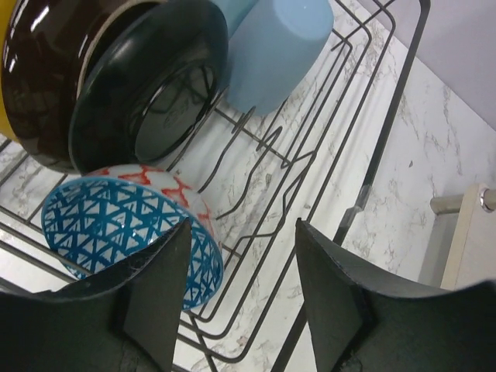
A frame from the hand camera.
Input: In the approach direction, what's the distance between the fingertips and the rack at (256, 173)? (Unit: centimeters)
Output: 13.9 cm
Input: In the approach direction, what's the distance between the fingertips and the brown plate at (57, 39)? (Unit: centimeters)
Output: 6.7 cm
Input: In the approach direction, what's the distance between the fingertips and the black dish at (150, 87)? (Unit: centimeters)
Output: 7.0 cm
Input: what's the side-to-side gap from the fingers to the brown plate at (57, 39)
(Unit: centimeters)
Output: left: 8.8 cm
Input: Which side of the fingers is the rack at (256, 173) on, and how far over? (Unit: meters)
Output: right: 0.013 m
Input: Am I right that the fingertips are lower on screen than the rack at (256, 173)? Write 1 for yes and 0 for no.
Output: 1
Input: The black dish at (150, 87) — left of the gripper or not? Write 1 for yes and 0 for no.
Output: 1
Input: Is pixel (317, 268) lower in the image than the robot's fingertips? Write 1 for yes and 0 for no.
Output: 1
